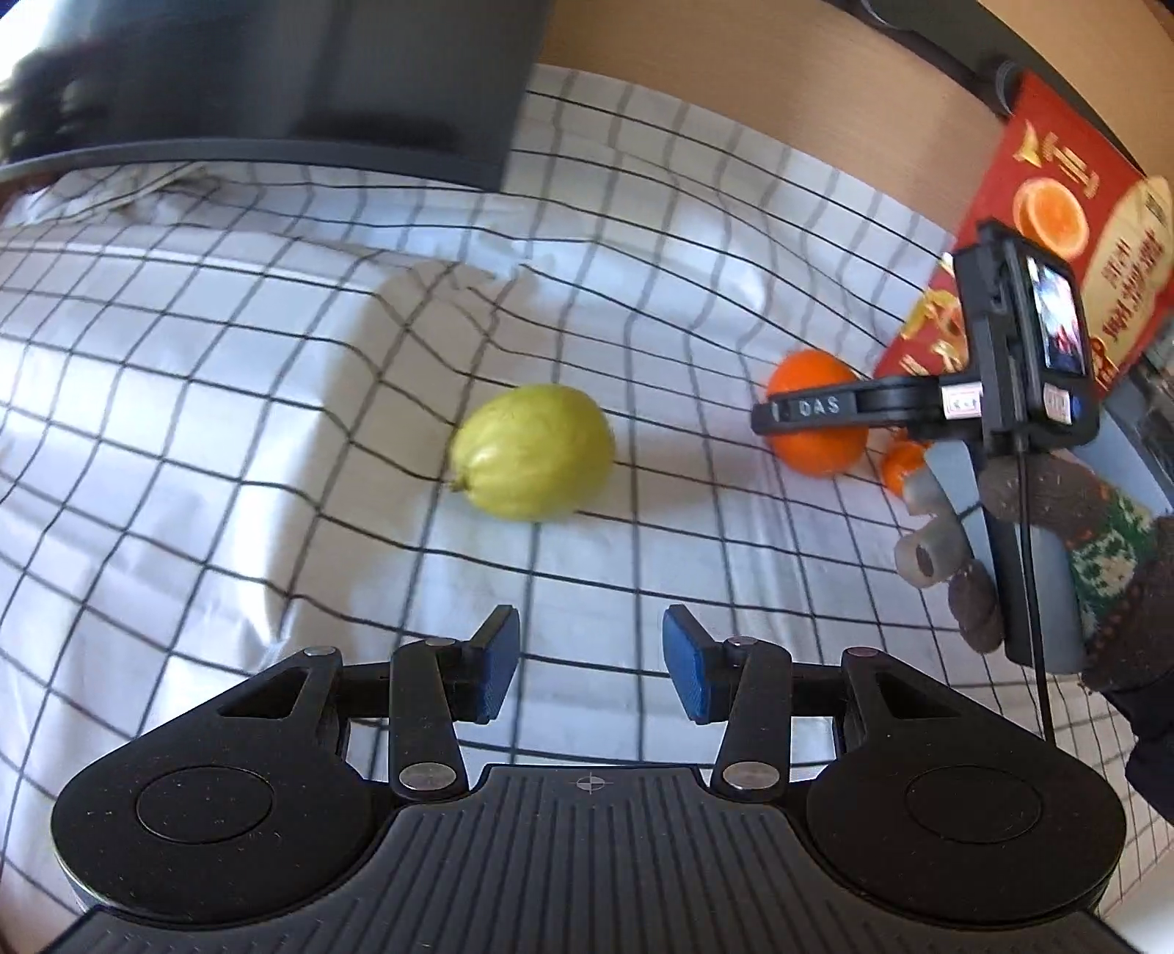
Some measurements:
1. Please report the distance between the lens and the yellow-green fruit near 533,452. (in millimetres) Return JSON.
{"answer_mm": 212}
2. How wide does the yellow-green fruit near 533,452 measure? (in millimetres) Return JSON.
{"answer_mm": 70}
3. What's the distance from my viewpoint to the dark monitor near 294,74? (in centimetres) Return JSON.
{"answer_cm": 23}
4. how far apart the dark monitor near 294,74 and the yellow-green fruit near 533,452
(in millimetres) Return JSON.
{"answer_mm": 286}
